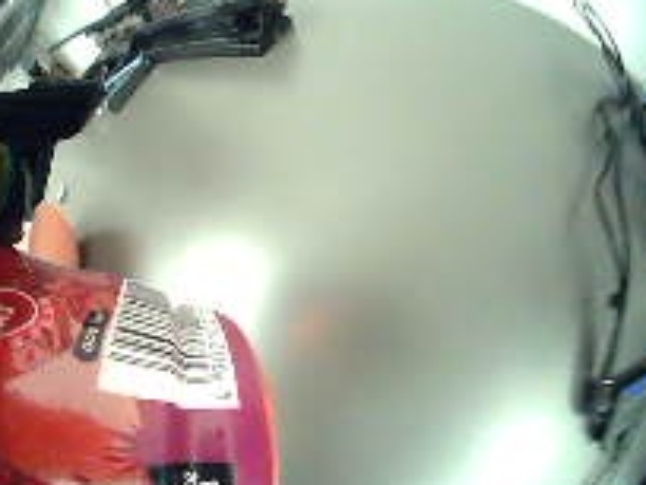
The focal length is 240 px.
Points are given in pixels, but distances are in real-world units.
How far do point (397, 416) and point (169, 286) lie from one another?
0.523ft

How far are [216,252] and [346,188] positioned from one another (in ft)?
0.283

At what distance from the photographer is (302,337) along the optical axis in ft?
0.410

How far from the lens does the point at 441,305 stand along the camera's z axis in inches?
4.75

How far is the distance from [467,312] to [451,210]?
56 millimetres

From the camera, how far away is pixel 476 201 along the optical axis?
0.125m

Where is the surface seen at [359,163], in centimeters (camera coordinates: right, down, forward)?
(2.2, -4.6, 13.5)

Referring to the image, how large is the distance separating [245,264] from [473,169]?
14.7 centimetres

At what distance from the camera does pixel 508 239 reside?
0.394ft

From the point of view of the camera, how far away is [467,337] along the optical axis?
0.116 m

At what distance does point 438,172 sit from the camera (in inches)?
5.10

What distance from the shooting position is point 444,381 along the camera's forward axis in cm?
11.4

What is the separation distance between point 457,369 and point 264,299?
0.379 feet

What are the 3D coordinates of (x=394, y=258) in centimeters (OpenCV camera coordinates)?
(3.8, 0.9, 12.6)

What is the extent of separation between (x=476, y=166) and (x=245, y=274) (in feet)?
0.499

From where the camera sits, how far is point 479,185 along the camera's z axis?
126 millimetres

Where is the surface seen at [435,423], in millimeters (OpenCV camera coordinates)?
(67, 103, 110)

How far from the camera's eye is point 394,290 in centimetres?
12.4
